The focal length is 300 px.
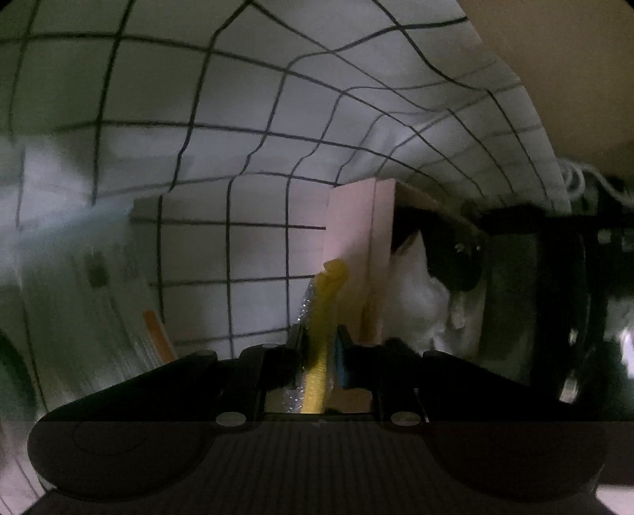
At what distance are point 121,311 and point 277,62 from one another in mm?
154

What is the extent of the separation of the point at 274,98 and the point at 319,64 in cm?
3.5

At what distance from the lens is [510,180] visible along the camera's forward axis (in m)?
0.295

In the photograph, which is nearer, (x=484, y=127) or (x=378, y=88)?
(x=378, y=88)

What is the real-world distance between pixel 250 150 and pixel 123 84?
0.302 ft

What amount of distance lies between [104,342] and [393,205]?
0.685 feet

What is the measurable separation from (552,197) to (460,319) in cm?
21.6

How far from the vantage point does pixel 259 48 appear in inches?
4.69

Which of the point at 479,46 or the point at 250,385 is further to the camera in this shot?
the point at 479,46

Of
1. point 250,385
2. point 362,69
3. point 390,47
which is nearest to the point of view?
point 250,385

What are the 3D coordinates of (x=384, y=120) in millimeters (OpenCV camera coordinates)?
(55, -116, 220)

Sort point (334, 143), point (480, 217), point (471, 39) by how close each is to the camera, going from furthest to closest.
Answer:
point (480, 217), point (334, 143), point (471, 39)

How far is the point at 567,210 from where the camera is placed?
10.78 inches

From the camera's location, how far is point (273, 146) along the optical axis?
0.181 m

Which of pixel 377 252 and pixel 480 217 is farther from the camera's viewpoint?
pixel 480 217

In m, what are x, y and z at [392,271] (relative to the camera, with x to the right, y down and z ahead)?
(0.053, 0.007, 0.208)

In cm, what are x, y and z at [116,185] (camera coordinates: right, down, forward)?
(-10.2, -3.9, 12.2)

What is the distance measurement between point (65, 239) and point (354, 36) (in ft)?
0.615

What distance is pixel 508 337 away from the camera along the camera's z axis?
1.103ft

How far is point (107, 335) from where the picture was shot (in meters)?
0.122

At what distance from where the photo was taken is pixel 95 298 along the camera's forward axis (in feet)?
0.388

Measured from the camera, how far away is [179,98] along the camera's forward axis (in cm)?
11.3

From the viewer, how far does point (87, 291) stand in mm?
115
